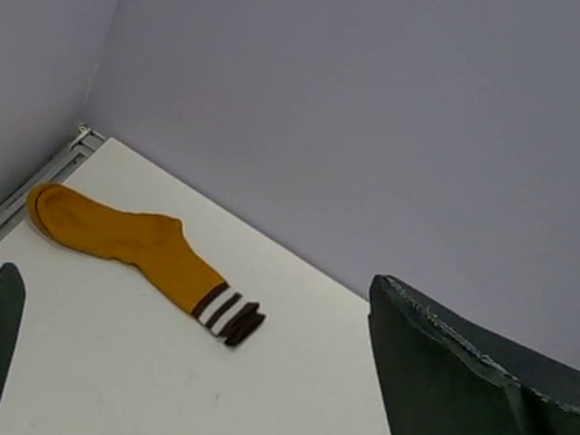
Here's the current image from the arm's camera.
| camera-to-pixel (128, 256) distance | 712 mm |
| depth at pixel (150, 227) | 752 mm |
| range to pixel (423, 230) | 786 mm |
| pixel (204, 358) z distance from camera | 683 mm |
